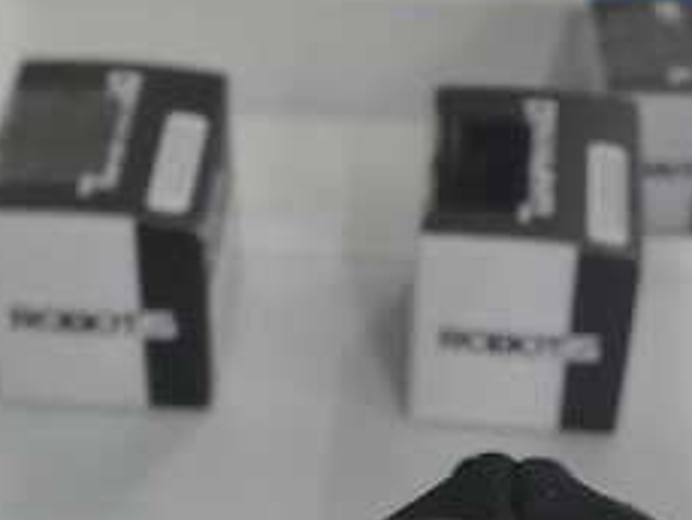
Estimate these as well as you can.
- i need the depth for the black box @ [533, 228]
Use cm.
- roughly 40.9 centimeters
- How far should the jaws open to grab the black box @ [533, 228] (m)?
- roughly 0.046 meters
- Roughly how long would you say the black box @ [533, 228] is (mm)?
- roughly 77 millimeters
